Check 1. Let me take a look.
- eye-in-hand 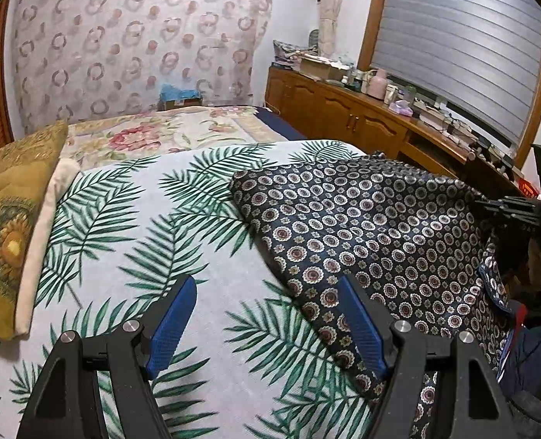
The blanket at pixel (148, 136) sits 916 mm from the camera.
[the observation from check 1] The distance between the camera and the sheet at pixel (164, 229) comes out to 216 mm.
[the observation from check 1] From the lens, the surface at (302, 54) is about 1600 mm away.
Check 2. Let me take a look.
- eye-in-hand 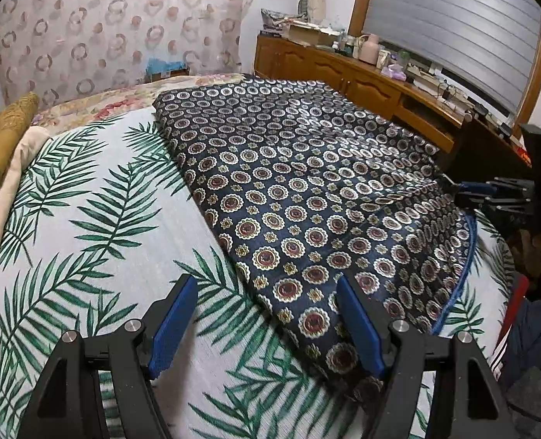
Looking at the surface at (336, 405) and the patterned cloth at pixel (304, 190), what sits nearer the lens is the surface at (336, 405).
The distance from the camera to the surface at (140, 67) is 1420 mm.
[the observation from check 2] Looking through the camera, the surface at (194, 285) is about 110 mm away.
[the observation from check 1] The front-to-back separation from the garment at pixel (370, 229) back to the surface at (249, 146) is 148 mm.
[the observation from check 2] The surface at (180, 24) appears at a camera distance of 1335 mm.
